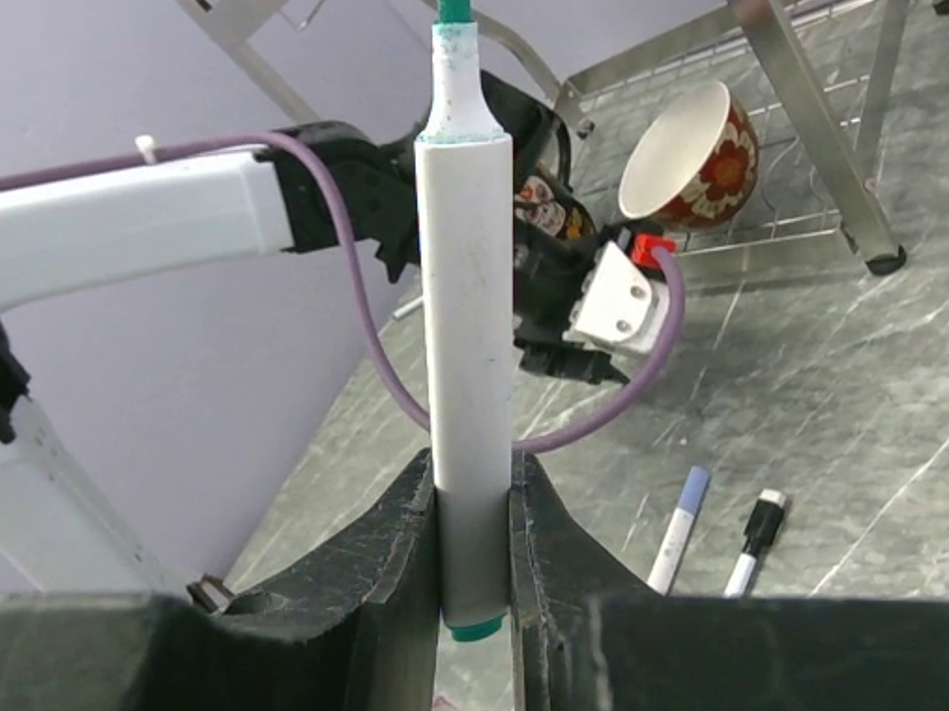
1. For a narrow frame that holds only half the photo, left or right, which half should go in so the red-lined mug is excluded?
left
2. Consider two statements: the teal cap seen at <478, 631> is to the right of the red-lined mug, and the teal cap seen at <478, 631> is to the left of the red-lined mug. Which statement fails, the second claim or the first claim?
the first claim
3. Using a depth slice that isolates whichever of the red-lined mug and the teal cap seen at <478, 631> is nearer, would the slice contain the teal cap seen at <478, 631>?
yes
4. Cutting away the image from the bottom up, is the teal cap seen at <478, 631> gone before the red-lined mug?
yes
